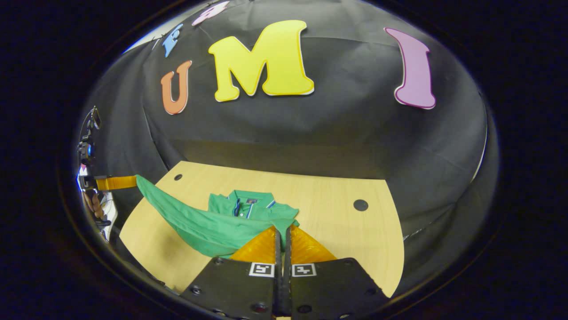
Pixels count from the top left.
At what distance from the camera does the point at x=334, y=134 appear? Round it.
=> The point at x=334, y=134 sits about 39 cm away.
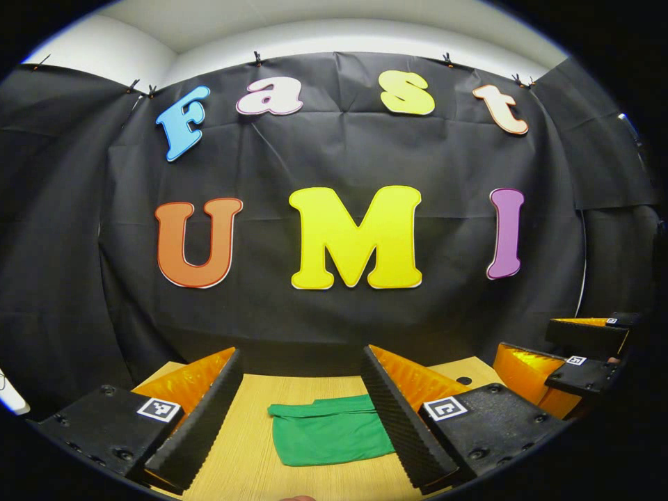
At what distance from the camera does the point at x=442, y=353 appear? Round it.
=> The point at x=442, y=353 sits about 53 cm away.
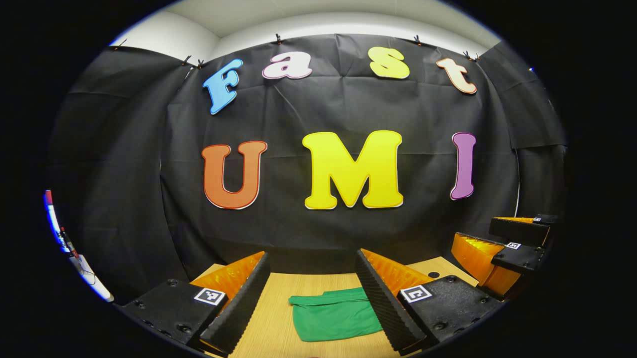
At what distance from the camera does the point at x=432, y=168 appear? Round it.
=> The point at x=432, y=168 sits about 44 cm away.
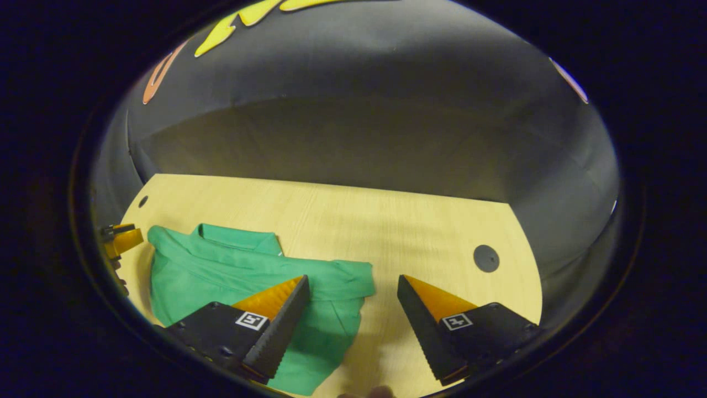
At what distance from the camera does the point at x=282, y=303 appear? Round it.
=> The point at x=282, y=303 sits about 10 cm away.
